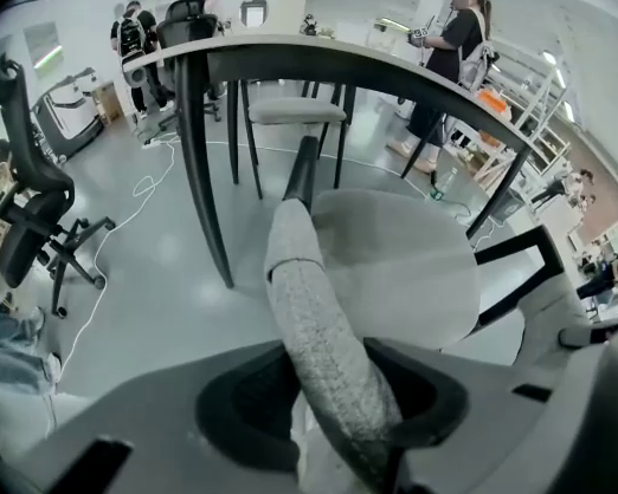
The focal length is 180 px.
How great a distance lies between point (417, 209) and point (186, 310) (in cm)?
90.1

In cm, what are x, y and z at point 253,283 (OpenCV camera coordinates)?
(-23.6, 15.2, 74.7)

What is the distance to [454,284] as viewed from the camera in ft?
1.008

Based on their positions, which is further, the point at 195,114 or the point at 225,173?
the point at 225,173

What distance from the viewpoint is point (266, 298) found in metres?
0.718

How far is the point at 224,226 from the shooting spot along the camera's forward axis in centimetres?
88.5

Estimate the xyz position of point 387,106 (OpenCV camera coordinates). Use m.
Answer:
(1.260, -2.409, 2.396)

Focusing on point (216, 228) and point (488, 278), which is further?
point (488, 278)

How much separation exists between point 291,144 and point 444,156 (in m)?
1.819

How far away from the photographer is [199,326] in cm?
63.3

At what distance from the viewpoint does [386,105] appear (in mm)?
2439

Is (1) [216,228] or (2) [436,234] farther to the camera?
(1) [216,228]

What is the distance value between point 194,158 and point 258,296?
22.21 inches

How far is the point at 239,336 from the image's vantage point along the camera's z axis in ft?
2.074

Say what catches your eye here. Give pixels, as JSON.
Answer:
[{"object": "backrest", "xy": [313, 329]}, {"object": "table", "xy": [347, 62]}]

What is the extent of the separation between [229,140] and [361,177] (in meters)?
0.863

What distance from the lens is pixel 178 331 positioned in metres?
0.613

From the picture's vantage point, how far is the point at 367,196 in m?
0.399
